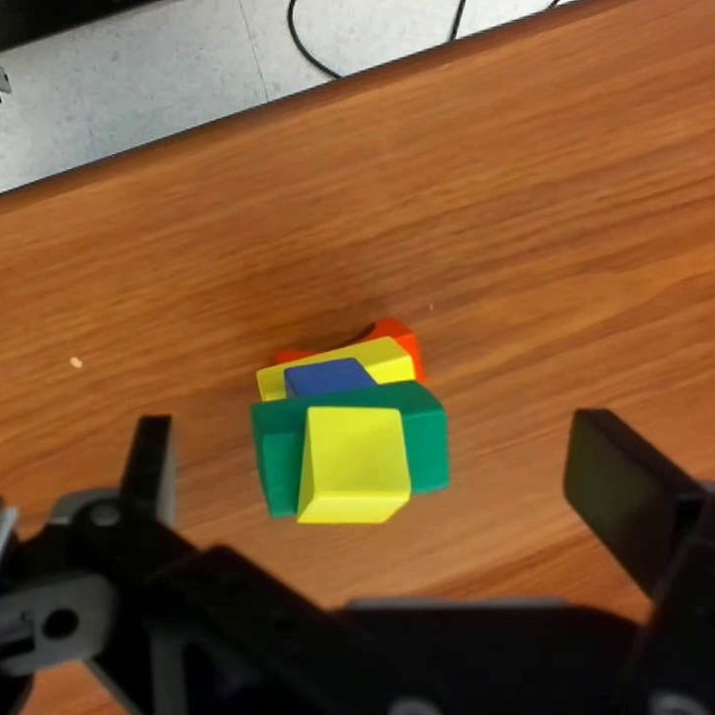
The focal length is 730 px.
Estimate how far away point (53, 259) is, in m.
0.312
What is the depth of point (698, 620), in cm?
8.6
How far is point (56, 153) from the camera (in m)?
0.977
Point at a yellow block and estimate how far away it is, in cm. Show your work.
Location: (355, 470)
Opposite edges: (353, 523), (357, 409)
Size in pixels = sqrt((357 - 353)**2 + (523 - 409)**2) = 114 px
Physical size ~ 3.7 cm
Depth = focal length * physical size / size in pixels = 730 * 3.7 / 114 = 23.7 cm
